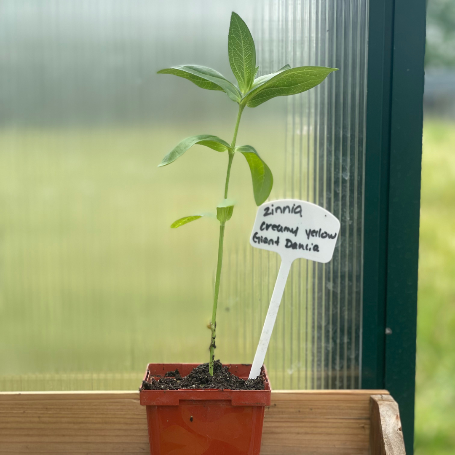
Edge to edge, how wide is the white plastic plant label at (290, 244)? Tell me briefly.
Best guess: 4.9 centimeters.
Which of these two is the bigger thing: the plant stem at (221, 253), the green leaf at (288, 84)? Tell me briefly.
bigger is the plant stem
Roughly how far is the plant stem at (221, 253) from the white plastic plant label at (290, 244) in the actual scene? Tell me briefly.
The distance is about 4.3 centimeters.
